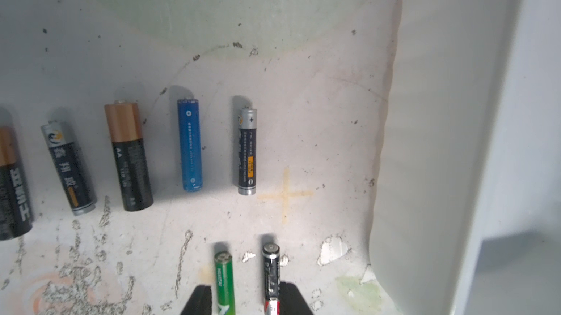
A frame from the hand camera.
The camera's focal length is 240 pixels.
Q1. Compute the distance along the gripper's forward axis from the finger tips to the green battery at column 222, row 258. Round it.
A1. 3 centimeters

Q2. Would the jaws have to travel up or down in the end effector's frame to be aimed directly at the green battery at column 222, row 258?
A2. down

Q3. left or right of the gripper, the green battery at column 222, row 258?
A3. left

